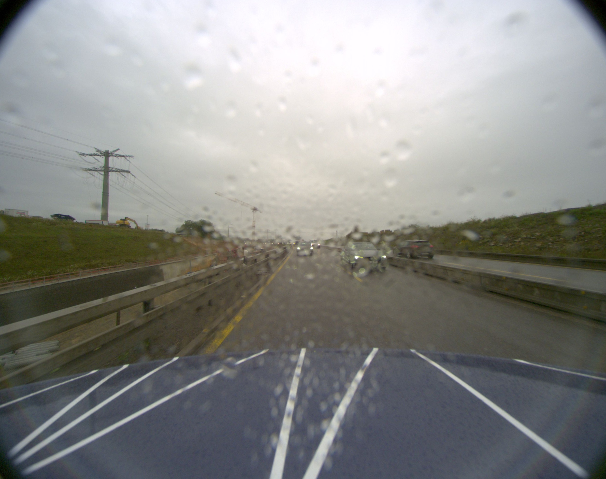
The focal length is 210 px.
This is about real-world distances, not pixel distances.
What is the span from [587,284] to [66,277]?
2370 inches

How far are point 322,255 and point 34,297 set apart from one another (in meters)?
42.4

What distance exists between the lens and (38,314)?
31.0 metres

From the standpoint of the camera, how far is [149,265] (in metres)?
53.8

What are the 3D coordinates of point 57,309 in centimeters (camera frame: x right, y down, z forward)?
(-3866, 1050, 3331)

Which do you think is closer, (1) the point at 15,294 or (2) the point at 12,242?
(1) the point at 15,294

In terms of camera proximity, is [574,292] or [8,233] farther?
[8,233]

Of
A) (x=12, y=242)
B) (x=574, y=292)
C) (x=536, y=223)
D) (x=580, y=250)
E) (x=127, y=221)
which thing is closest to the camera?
(x=574, y=292)

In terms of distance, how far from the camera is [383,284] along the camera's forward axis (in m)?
7.79

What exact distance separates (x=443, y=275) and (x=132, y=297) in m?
56.8

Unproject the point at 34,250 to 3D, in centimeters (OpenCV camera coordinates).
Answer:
(-4835, 158, 3806)

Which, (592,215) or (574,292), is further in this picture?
(592,215)

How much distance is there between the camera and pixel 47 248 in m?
40.3

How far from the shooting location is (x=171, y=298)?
3.41m

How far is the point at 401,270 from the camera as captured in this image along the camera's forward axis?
1104 cm

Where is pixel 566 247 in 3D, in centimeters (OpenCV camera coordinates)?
(1973, 44, 1600)

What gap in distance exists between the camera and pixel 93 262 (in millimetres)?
43824

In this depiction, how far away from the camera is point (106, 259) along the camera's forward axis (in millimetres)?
47667

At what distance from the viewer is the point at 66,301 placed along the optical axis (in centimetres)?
3475

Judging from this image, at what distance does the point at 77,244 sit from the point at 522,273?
6992 centimetres

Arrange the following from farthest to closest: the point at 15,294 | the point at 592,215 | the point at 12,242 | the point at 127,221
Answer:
the point at 127,221, the point at 12,242, the point at 15,294, the point at 592,215

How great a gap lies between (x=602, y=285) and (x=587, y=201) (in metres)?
21.0

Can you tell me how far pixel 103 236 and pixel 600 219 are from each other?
8424 cm
